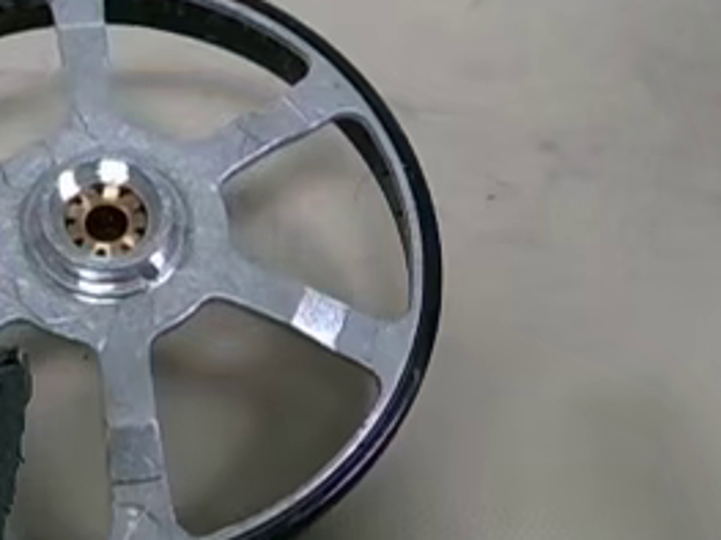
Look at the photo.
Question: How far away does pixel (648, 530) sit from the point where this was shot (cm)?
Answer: 13.4

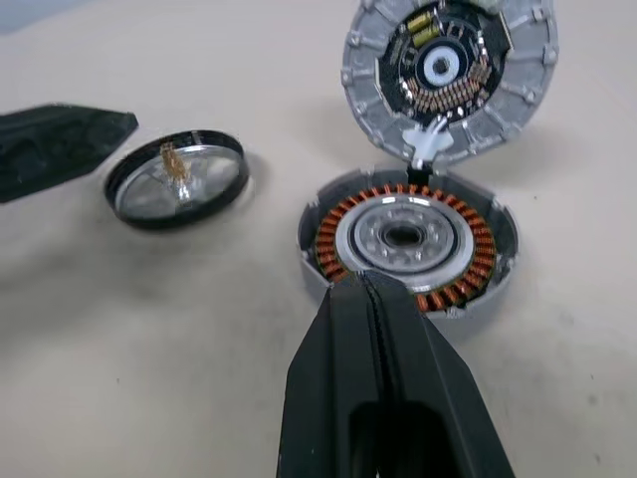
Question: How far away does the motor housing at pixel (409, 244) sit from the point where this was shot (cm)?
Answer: 16.7

